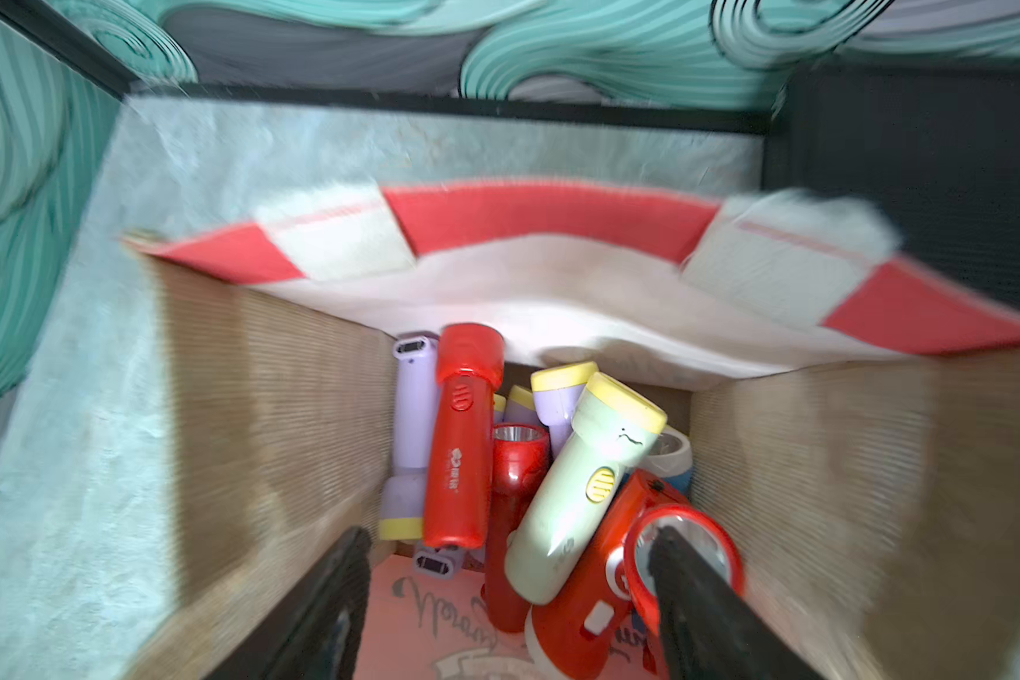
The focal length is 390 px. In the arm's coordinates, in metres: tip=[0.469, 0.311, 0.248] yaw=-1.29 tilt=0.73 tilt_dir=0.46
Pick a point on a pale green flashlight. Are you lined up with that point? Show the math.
Pale green flashlight: pixel (586, 484)
Going straight down, the gripper lands at: (539, 482)
Error right in the image: about 0.026 m
Error up in the image: about 0.001 m
Image right, in the arm's axes = (cos(yaw), sin(yaw)) = (cos(-1.29), sin(-1.29)) = (0.277, -0.961)
Image up, in the arm's axes = (-sin(yaw), cos(yaw)) = (0.961, 0.277)
Move = error right * image right + error up * image up = 0.026 * (0.277, -0.961) + 0.001 * (0.961, 0.277) = (0.008, -0.025) m
New position = tip + move = (0.469, 0.311) + (0.008, -0.025) = (0.477, 0.286) m
Distance to move = sqrt(0.008^2 + (-0.025)^2) = 0.026 m
Lined up (within 0.02 m)? 0.026 >= 0.02, so no
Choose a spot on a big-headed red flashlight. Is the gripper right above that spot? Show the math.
Big-headed red flashlight: pixel (598, 592)
Going straight down, the gripper lands at: (539, 482)
Error right in the image: about 0.031 m
Error up in the image: about -0.051 m
Image right, in the arm's axes = (cos(yaw), sin(yaw)) = (cos(-1.29), sin(-1.29)) = (0.277, -0.961)
Image up, in the arm's axes = (-sin(yaw), cos(yaw)) = (0.961, 0.277)
Move = error right * image right + error up * image up = 0.031 * (0.277, -0.961) + (-0.051) * (0.961, 0.277) = (-0.040, -0.044) m
New position = tip + move = (0.469, 0.311) + (-0.040, -0.044) = (0.429, 0.267) m
Distance to move = sqrt((-0.040)^2 + (-0.044)^2) = 0.059 m
Lined up (within 0.02 m)? 0.059 >= 0.02, so no
